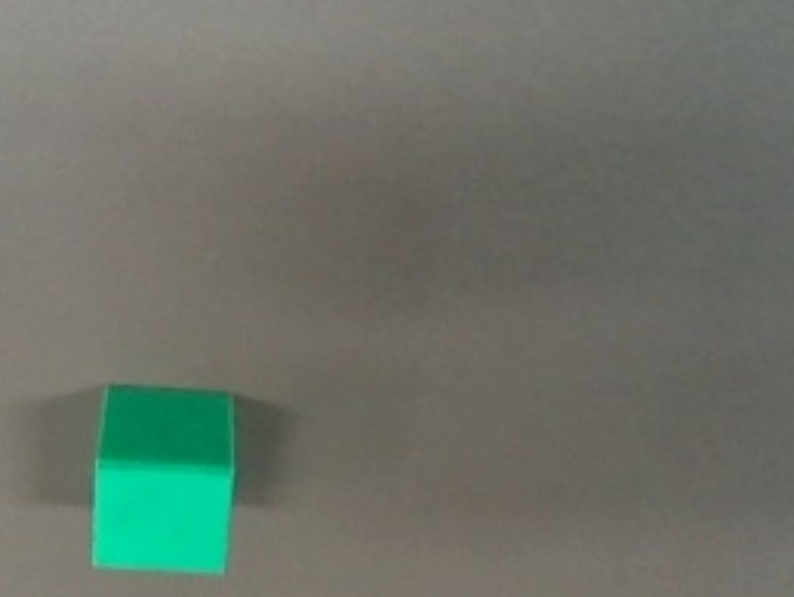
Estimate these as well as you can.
In reality, the green cube located at 161,487 is 3.2 cm wide.
